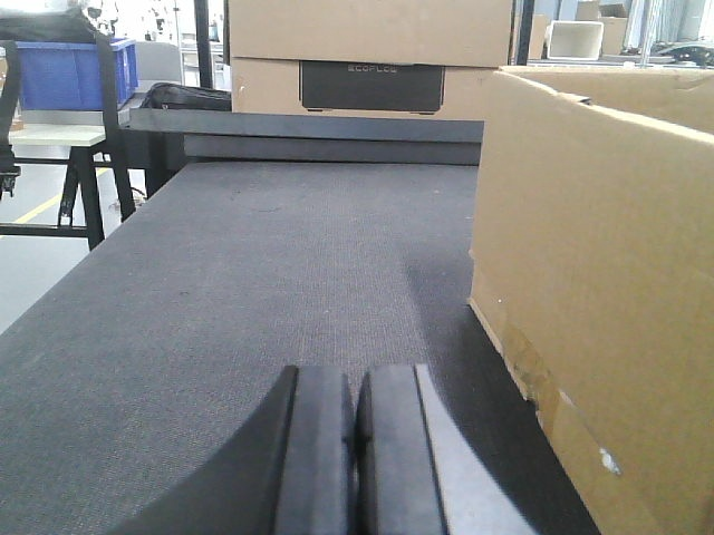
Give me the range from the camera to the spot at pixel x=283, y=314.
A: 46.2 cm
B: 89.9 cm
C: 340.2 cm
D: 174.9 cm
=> A: 46.2 cm
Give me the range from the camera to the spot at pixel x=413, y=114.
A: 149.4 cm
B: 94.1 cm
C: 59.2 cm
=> B: 94.1 cm
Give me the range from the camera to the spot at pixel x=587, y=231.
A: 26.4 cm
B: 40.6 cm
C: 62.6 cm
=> A: 26.4 cm
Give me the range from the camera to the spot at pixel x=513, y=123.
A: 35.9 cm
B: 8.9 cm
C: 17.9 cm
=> A: 35.9 cm
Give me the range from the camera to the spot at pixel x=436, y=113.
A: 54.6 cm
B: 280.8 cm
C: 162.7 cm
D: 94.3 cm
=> D: 94.3 cm
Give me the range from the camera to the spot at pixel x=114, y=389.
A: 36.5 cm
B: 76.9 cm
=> A: 36.5 cm
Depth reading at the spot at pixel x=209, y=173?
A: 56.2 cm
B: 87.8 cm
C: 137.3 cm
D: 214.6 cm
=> B: 87.8 cm
